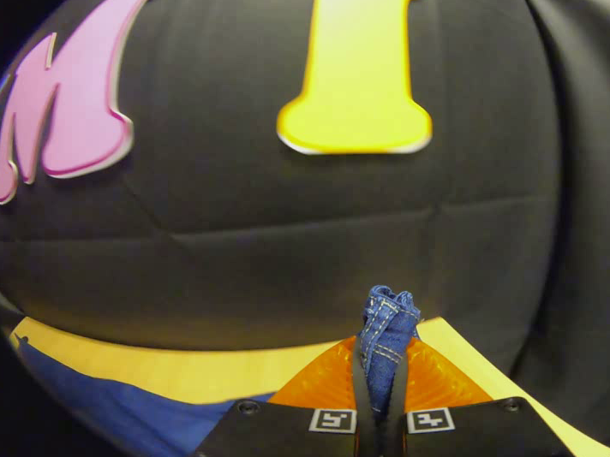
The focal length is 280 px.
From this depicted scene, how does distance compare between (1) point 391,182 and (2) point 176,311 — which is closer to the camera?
(1) point 391,182

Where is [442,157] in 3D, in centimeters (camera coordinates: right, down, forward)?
(14.4, -8.7, 25.7)

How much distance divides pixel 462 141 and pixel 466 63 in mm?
111

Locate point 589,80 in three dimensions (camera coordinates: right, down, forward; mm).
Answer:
(404, -260, 179)

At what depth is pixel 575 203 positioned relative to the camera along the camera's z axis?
0.283 meters

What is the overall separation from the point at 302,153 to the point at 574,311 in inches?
21.68

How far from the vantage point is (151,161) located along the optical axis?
0.759ft

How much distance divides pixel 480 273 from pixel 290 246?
266mm

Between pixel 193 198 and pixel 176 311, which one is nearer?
pixel 193 198

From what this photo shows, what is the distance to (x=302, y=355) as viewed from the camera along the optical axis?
372mm

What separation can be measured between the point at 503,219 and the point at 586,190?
192 millimetres

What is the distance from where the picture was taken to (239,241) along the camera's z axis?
27.5cm

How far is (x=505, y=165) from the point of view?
0.868 ft

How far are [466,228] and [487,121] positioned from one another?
15.3cm

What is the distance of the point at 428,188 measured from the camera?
26.8 centimetres

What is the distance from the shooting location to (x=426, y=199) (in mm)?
272

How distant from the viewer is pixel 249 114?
22.3 centimetres

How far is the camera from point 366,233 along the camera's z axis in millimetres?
280

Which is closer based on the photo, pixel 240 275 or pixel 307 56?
pixel 307 56

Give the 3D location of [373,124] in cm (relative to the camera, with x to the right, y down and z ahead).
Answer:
(6.2, -11.3, 23.9)

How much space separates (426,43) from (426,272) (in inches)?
12.24
